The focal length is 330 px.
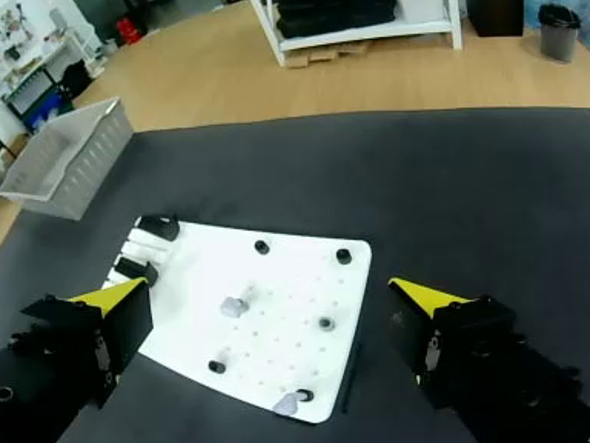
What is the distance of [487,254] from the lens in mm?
243

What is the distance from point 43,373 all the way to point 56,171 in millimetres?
790

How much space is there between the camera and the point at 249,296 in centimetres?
29.4

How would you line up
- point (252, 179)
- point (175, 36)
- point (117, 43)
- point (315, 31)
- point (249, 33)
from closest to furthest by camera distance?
1. point (252, 179)
2. point (315, 31)
3. point (249, 33)
4. point (175, 36)
5. point (117, 43)

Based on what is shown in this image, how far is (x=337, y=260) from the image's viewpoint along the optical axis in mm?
288

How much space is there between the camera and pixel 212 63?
236.7cm

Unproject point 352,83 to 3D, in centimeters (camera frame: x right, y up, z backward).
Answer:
(32.5, 74.7, -165.6)

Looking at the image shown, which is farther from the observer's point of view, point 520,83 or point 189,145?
point 520,83

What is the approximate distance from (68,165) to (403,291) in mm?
524

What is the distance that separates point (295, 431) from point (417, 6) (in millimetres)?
1952

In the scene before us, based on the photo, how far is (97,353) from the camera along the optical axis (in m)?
0.068

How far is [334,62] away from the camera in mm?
1824

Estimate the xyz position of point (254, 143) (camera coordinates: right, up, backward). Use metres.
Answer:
(-0.054, 0.102, -0.419)

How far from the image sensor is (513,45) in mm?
1387

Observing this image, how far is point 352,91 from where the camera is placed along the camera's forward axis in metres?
1.613

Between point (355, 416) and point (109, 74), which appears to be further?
point (109, 74)

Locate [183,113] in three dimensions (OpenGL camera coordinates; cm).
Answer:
(-77.3, 73.6, -207.0)

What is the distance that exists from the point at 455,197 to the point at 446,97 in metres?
1.356

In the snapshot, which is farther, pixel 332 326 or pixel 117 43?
pixel 117 43

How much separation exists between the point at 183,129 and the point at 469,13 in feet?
6.773

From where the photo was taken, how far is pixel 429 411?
0.645ft

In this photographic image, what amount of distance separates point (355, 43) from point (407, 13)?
16.00 inches

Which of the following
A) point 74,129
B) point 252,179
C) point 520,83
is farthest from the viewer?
point 520,83
